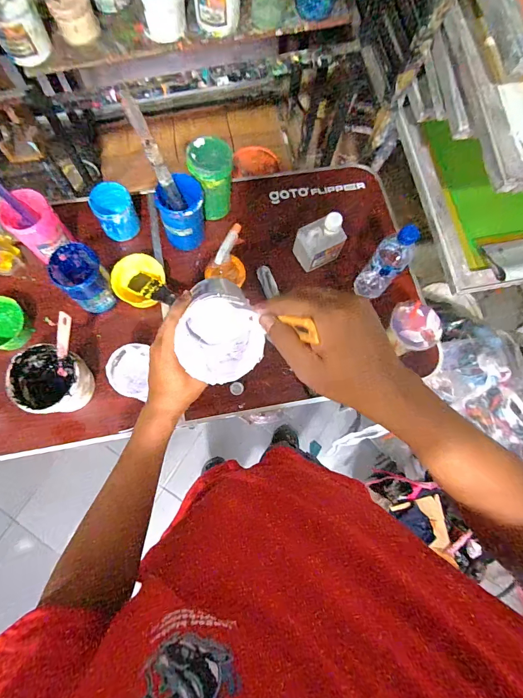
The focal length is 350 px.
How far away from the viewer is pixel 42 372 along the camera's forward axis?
678 mm

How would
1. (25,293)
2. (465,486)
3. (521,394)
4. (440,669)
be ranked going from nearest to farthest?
(465,486) < (440,669) < (25,293) < (521,394)

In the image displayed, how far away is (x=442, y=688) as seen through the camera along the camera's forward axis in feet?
1.087

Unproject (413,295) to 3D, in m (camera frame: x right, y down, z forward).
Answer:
(0.339, -0.121, 0.828)

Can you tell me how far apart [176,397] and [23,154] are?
2.727ft

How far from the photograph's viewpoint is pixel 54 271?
2.158 ft

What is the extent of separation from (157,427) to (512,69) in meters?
0.740

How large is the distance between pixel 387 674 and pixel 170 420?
333mm

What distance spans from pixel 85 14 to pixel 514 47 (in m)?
0.897

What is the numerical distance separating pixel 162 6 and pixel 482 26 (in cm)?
64.2

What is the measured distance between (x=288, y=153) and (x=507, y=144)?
1.138 m

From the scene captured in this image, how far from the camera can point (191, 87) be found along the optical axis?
0.878 meters

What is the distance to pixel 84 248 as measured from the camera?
2.259ft

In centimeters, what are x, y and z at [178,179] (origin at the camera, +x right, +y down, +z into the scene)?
(-17.7, -35.3, 73.4)

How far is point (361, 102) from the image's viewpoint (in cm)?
142.4

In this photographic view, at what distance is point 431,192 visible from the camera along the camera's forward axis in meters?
0.832

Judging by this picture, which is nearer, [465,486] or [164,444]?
[465,486]

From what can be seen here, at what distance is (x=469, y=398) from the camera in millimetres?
1103

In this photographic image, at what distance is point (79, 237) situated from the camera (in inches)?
33.41

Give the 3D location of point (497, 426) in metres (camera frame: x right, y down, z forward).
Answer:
(0.699, 0.233, 1.109)

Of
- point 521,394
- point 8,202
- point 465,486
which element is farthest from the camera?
point 521,394

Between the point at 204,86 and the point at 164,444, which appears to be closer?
the point at 164,444

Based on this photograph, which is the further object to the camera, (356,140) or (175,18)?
(356,140)
